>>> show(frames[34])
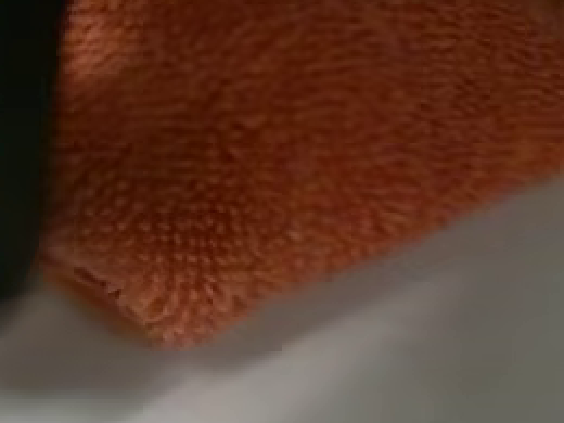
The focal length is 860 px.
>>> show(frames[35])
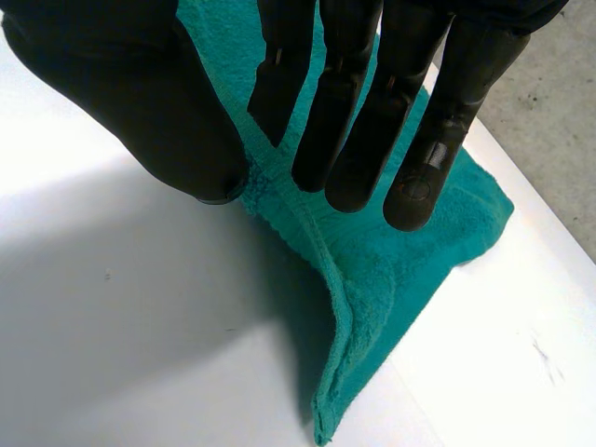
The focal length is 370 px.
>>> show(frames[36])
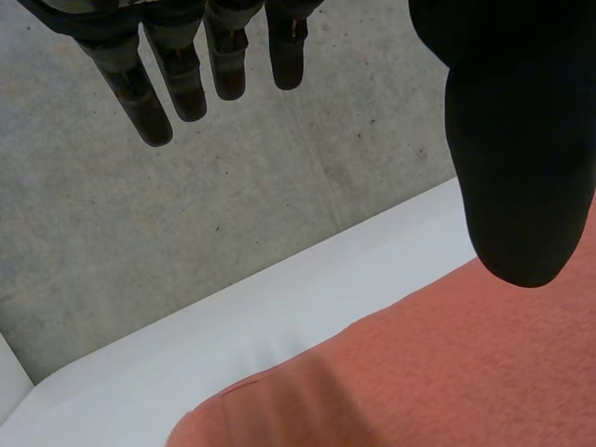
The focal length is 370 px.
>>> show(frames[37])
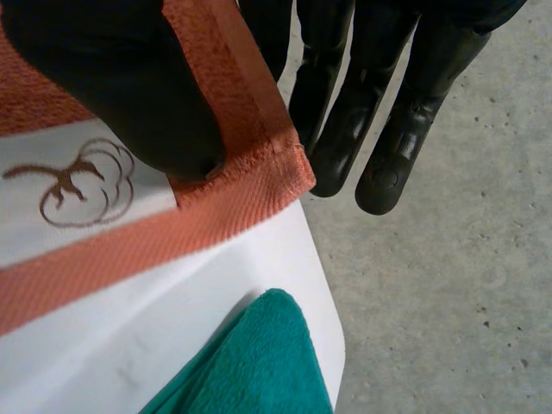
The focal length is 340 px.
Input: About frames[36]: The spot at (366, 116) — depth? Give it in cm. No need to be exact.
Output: Approx. 69 cm.
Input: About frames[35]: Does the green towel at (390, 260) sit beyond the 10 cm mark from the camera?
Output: Yes.
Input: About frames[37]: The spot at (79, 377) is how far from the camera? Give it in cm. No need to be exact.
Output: Approx. 15 cm.
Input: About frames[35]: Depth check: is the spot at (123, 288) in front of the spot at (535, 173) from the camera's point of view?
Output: Yes.
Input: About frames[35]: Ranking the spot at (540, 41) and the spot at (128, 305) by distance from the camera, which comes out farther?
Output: The spot at (540, 41).
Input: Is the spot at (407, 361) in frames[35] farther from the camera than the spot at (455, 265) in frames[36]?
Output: No.
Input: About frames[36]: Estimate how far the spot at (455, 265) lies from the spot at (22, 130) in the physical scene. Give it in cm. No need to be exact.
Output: Approx. 62 cm.
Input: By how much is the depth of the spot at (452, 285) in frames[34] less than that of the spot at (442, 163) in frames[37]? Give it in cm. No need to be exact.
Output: 33 cm.
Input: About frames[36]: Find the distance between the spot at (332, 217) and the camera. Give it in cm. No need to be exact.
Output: Approx. 69 cm.
